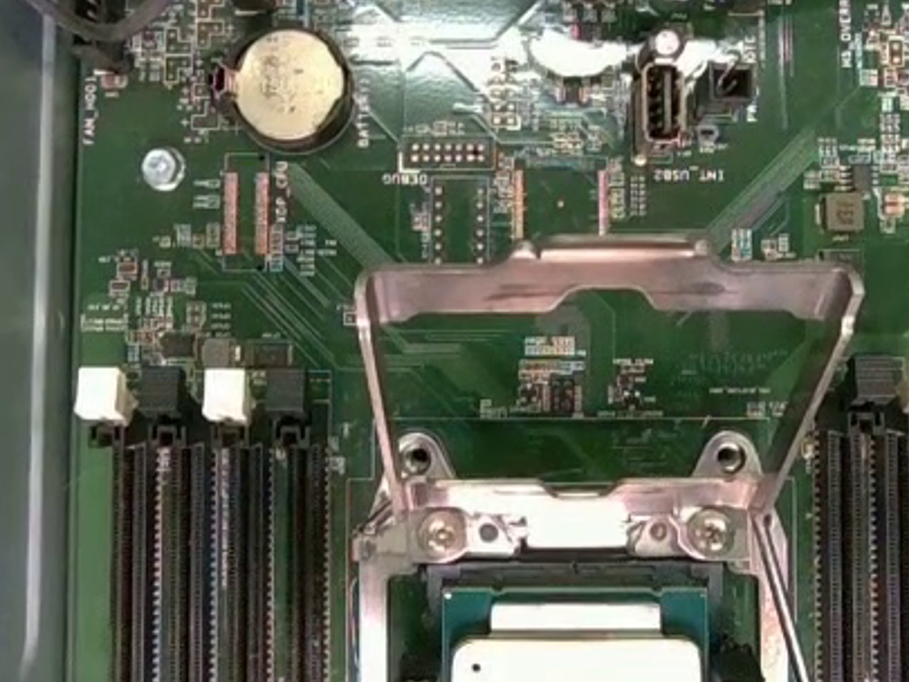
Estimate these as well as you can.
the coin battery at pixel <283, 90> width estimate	2.3 cm.
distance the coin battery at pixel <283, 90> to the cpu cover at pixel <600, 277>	6.5 cm.
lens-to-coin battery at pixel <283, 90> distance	15.7 cm.
